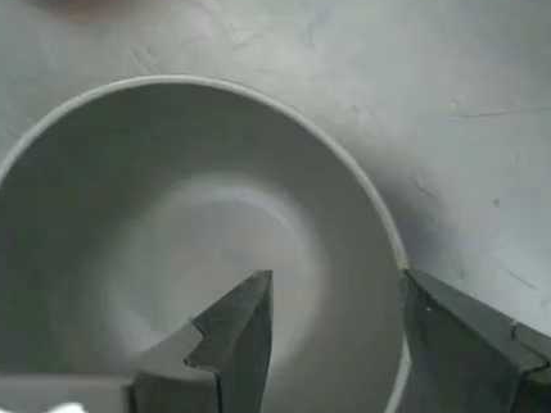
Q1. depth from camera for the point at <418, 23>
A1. 18.1 cm

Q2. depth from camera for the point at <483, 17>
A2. 17.6 cm

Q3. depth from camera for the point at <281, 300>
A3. 18.7 cm

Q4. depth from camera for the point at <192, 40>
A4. 20.0 cm

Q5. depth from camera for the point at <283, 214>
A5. 18.1 cm

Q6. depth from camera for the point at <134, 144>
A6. 15.9 cm

